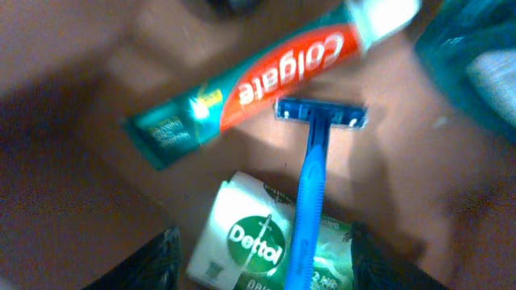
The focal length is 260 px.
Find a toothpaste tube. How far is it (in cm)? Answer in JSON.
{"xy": [169, 130], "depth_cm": 13.3}
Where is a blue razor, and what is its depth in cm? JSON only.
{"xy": [323, 113], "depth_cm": 11.9}
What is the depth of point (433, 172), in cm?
12.7
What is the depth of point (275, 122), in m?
0.135
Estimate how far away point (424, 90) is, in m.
0.119
